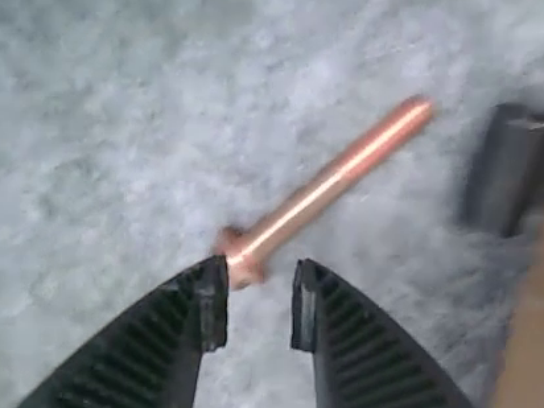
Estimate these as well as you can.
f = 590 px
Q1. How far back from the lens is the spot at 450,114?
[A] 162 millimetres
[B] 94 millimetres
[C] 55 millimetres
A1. A

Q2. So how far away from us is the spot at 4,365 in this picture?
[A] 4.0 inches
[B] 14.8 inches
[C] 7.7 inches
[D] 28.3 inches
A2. C

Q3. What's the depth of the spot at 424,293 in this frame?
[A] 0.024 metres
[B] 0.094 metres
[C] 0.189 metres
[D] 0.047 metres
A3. C

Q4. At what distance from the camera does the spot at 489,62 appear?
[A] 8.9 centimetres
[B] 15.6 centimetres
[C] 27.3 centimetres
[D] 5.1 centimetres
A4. B

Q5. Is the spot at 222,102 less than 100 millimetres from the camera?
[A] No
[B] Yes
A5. A

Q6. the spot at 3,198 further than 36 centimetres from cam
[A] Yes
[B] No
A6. B

